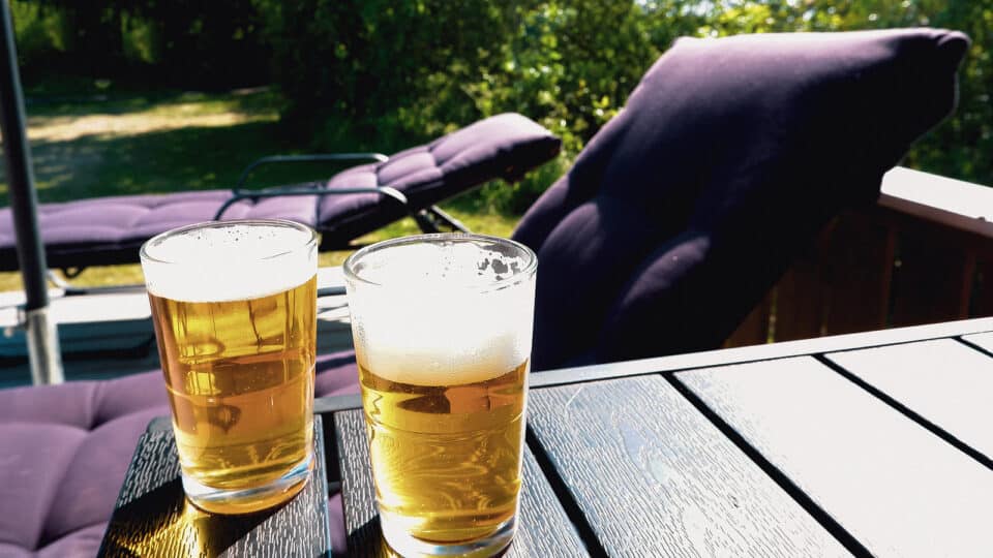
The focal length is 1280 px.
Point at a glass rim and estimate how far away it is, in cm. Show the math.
Location: (443, 237)
Edges: (348, 257), (536, 259)
Size in pixels = √((536 − 348)² + (259 − 257)²) = 188 px
Real size ≈ 8.2 cm
Depth = focal length × real size ÷ size in pixels = 1280 × 8.2 ÷ 188 = 55.8 cm
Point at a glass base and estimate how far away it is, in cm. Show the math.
Location: (249, 495)
Edges: (191, 502), (309, 477)
Size in pixels = √((309 − 191)² + (502 − 477)²) = 121 px
Real size ≈ 5.7 cm
Depth = focal length × real size ÷ size in pixels = 1280 × 5.7 ÷ 121 = 60.3 cm
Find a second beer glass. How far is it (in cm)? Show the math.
Location: (237, 357)
Edges: (229, 222), (247, 512)
Size in pixels = √((247 − 229)² + (512 − 222)²) = 291 px
Real size ≈ 13.3 cm
Depth = focal length × real size ÷ size in pixels = 1280 × 13.3 ÷ 291 = 58.5 cm
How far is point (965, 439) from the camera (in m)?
0.693
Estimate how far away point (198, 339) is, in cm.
57.1
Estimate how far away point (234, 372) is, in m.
0.576
